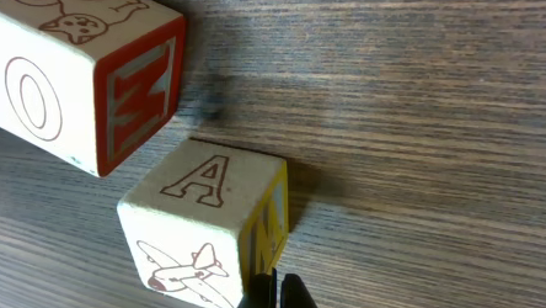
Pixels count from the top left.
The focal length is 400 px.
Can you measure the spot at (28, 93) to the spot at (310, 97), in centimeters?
Approximately 5.7 centimeters.

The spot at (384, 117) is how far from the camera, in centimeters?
Approximately 8.6 centimeters.

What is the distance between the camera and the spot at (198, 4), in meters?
Approximately 0.087 meters.

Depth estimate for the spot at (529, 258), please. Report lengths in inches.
Approximately 3.6 inches.

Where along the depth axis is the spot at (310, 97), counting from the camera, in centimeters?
Approximately 9.0 centimeters.

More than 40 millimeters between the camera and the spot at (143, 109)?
Yes.

